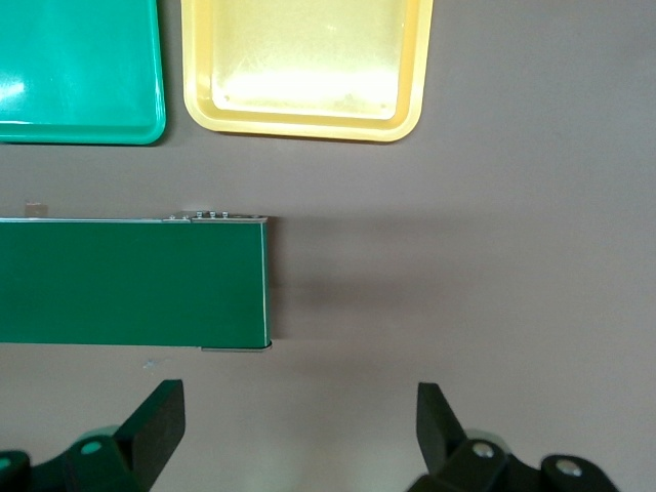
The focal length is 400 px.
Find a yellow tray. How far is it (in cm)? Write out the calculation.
Location: (324, 69)
Endpoints: (185, 70), (424, 70)
Span in pixels = 424 - 185 = 239 px
Actual span ≈ 26.5 cm
Depth = focal length × actual span / span in pixels = 400 × 26.5 / 239 = 44.4 cm
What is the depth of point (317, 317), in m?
0.531
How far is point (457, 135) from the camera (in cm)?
47.0
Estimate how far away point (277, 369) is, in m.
0.552
